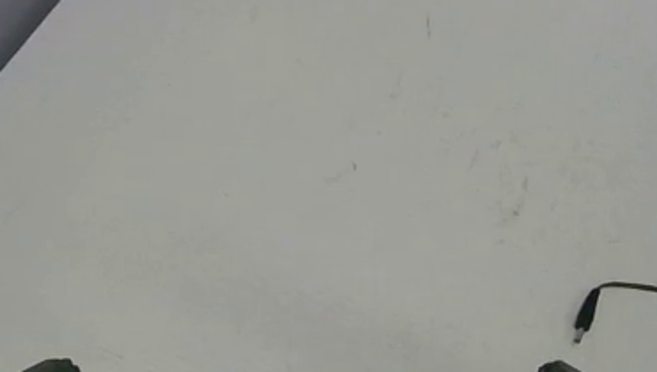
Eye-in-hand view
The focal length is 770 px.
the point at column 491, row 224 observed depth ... 43.2 cm
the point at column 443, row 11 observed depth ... 50.0 cm
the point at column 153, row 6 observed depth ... 46.5 cm
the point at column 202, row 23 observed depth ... 46.4 cm
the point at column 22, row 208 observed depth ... 39.2 cm
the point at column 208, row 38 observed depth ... 46.0 cm
